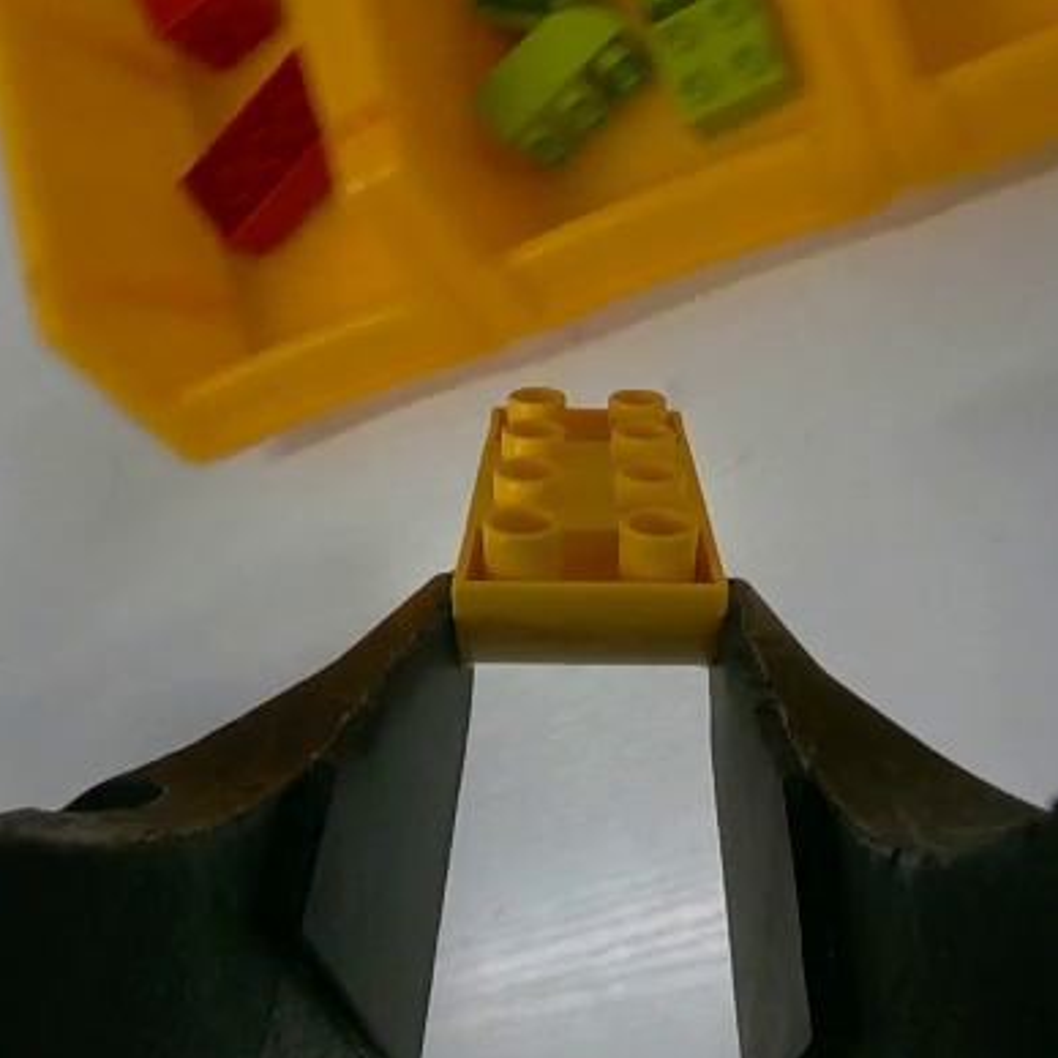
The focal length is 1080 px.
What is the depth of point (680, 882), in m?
0.324
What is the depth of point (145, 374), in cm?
32.8
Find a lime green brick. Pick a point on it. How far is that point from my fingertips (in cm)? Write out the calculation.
Where the fingertips would meet: at (591, 605), depth ≈ 14.9 cm
Lime green brick: at (563, 83), depth ≈ 29.9 cm
Ahead = object depth − fingertip depth = 29.9 − 14.9 = 15.0 cm
Right of the fingertips ≈ -1.3 cm
Down from the fingertips ≈ -12.7 cm
Distance = √(ahead² + right² + down²) = √(15.0² + (-1.3)² + (-12.7)²) = 19.7 cm
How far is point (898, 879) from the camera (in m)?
0.043
